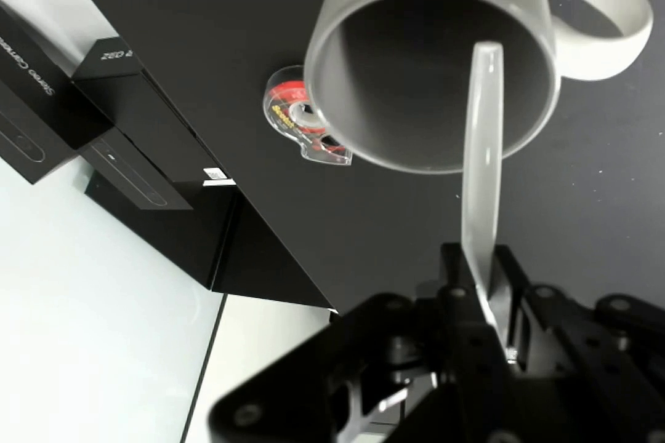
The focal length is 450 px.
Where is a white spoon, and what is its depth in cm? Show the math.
Position in the image: (484, 154)
Edges: (463, 182), (501, 183)
Apparent size = sqrt((501 - 463)**2 + (183 - 182)**2) = 38 px
Actual size ~ 1.3 cm
Depth = focal length * actual size / apparent size = 450 * 1.3 / 38 = 15.4 cm
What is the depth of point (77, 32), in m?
0.559
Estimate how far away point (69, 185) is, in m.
0.720
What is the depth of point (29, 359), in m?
0.695
